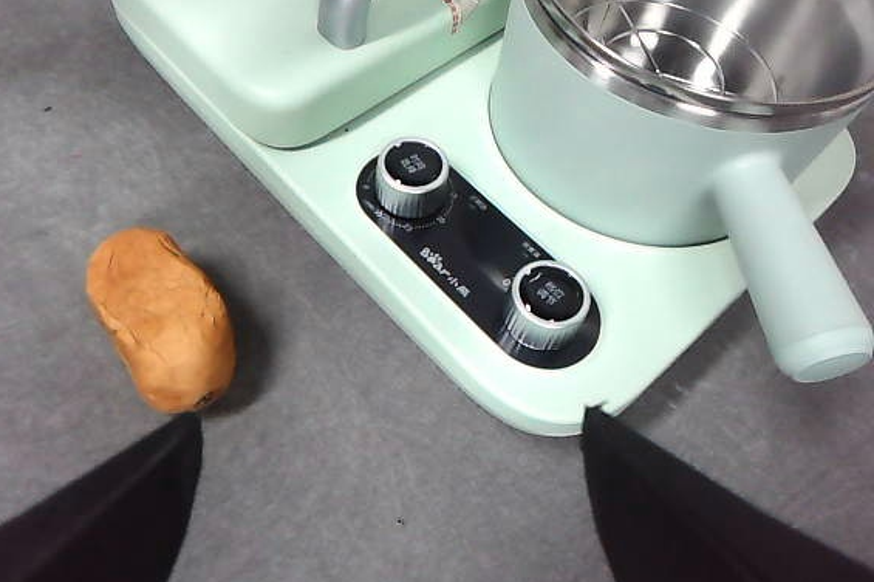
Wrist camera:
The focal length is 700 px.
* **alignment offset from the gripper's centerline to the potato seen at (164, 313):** Left by 10 cm / down by 6 cm
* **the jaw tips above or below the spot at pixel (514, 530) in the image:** Above
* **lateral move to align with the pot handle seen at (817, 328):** Right by 14 cm
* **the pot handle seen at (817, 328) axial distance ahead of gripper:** 11 cm
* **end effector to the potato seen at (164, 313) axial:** 17 cm
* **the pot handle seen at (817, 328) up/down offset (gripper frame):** Down by 3 cm
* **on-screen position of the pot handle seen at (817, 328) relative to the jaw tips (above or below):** Above
